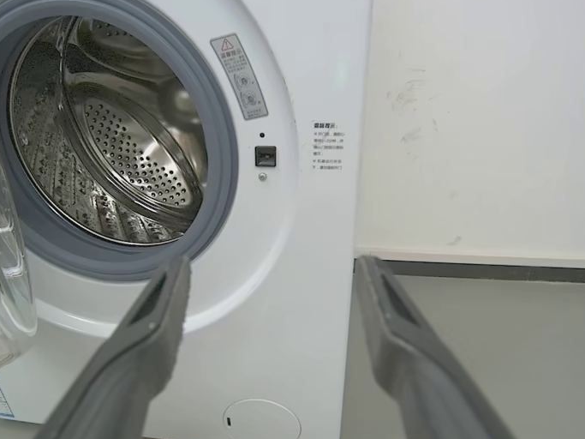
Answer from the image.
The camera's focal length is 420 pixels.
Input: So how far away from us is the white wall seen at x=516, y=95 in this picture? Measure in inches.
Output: 37.6
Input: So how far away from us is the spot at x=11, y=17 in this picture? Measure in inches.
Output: 16.6
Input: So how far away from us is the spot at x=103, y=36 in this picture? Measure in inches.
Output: 29.9
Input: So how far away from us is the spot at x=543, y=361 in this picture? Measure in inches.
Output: 33.9
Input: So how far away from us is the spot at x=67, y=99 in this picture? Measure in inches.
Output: 31.7
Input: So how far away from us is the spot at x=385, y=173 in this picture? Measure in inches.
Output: 41.4
